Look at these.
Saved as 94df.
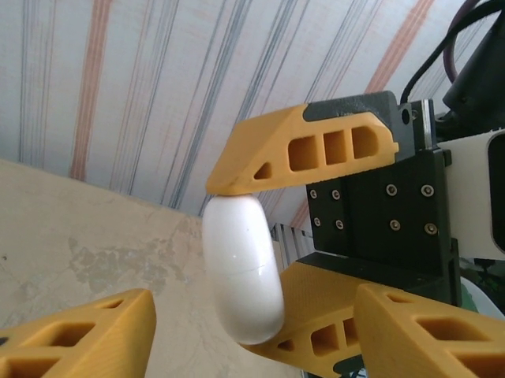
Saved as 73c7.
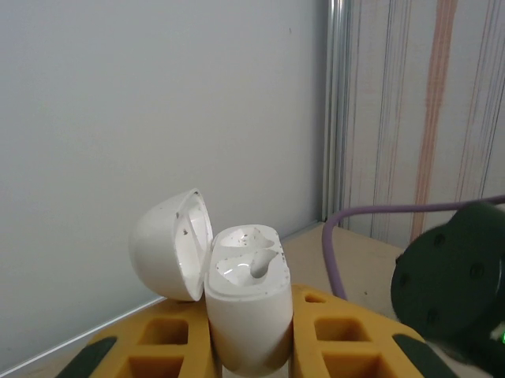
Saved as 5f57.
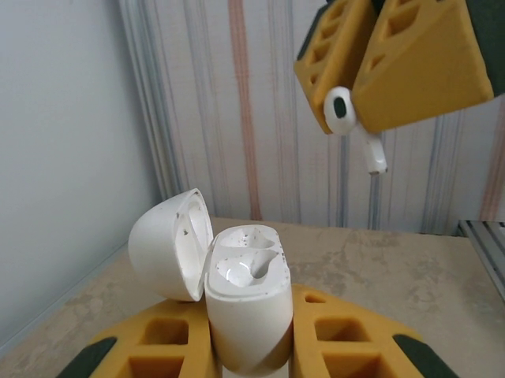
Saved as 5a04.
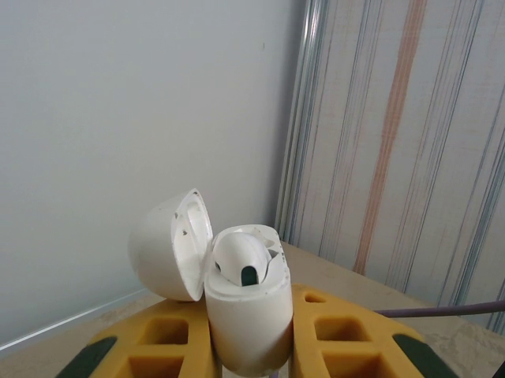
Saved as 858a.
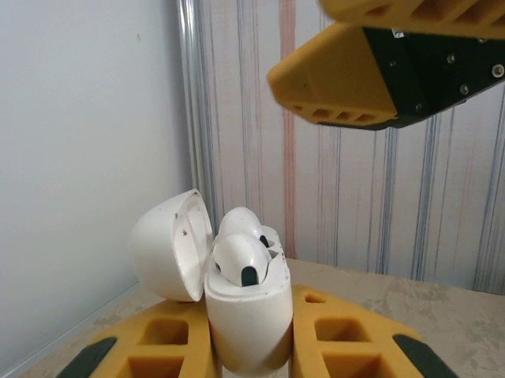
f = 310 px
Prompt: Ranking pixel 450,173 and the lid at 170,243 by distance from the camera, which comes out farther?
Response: Pixel 450,173 sits farther back.

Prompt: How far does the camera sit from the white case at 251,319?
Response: The depth is 6 cm.

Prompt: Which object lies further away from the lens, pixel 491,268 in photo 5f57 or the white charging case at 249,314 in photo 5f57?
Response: It's pixel 491,268 in photo 5f57.

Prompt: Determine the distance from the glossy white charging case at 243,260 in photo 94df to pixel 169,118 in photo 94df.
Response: 60 cm

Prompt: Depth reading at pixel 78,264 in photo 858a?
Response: The depth is 62 cm.

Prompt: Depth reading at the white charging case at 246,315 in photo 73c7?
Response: Maybe 6 cm.

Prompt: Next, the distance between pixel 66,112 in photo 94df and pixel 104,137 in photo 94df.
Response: Somewhere around 8 cm.

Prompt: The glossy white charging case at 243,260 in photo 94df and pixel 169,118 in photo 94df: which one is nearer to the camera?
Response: The glossy white charging case at 243,260 in photo 94df.

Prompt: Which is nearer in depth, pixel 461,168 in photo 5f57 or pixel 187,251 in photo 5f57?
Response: Pixel 187,251 in photo 5f57, I think.

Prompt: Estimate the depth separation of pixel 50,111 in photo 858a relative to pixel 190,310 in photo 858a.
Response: by 47 cm

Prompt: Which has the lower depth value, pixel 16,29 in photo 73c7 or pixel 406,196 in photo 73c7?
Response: Should be pixel 16,29 in photo 73c7.

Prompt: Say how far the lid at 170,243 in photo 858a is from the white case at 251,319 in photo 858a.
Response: Around 2 cm, point to point.

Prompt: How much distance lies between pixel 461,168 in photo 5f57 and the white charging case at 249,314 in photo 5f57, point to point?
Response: It comes to 72 cm.

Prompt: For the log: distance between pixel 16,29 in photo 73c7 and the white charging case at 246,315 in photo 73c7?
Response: My estimate is 57 cm.

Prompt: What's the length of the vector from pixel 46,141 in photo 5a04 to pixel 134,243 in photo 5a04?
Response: Just about 52 cm.

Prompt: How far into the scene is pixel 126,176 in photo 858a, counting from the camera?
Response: Depth: 71 cm.

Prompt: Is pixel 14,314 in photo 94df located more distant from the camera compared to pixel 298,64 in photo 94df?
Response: No.

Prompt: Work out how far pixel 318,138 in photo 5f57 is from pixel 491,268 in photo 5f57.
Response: I get 40 cm.

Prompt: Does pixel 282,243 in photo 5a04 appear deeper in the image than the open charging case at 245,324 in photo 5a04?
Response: Yes.

